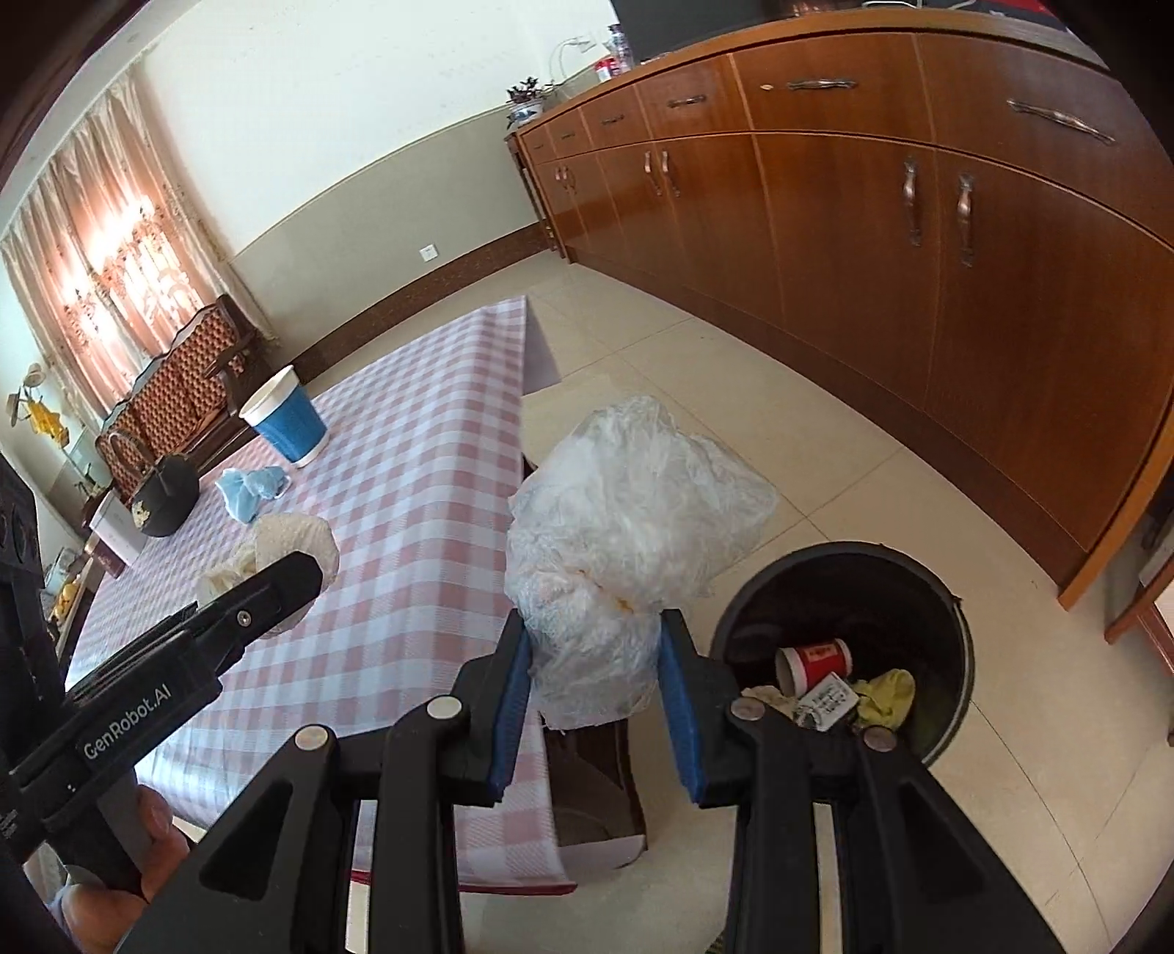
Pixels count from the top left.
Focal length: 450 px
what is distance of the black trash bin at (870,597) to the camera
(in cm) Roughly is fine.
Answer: About 40 cm
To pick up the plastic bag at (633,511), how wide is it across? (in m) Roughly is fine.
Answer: About 0.07 m
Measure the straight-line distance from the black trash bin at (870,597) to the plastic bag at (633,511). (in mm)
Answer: About 420 mm
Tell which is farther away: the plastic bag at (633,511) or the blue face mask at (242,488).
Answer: The blue face mask
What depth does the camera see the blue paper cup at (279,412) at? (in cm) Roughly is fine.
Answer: About 33 cm
